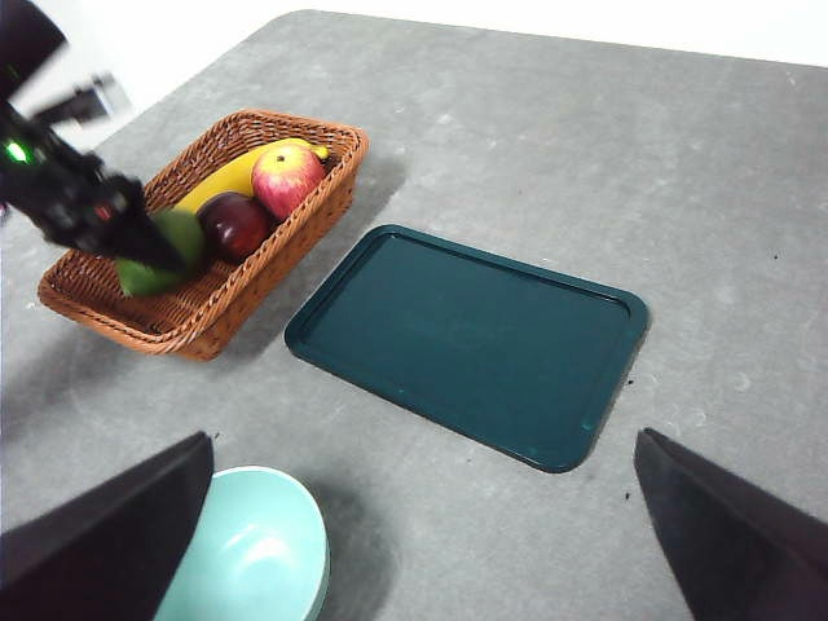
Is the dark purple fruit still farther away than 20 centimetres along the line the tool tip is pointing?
Yes
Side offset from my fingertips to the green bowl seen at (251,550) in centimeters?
11.5 centimetres left
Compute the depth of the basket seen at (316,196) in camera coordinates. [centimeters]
52.1 centimetres
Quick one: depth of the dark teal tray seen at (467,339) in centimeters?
46.6 centimetres
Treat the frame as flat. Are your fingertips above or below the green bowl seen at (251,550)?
Above
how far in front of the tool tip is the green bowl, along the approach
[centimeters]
20.1 centimetres
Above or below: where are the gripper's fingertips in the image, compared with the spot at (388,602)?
Above
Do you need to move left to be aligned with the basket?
Yes
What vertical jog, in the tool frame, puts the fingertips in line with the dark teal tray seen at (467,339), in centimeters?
11.9 centimetres down
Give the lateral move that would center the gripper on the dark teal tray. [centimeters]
3.4 centimetres right
